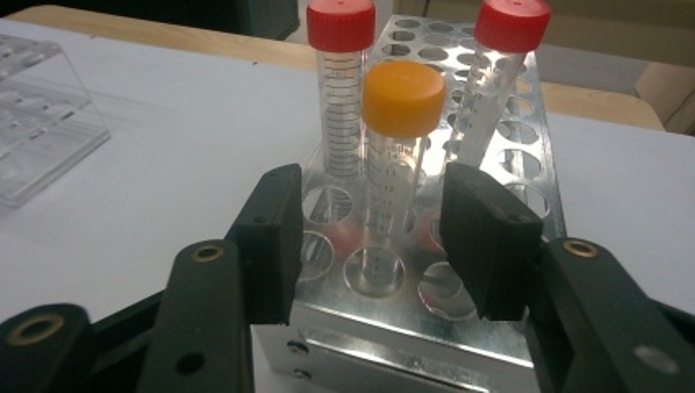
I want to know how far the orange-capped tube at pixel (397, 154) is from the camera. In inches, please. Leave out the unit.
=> 3.8
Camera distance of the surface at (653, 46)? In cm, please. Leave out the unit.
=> 118.3
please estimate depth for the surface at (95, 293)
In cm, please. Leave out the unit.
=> 18.4
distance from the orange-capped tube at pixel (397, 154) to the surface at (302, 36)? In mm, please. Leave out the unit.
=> 2147
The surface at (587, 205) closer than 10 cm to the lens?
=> no
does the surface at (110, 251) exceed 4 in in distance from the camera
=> yes
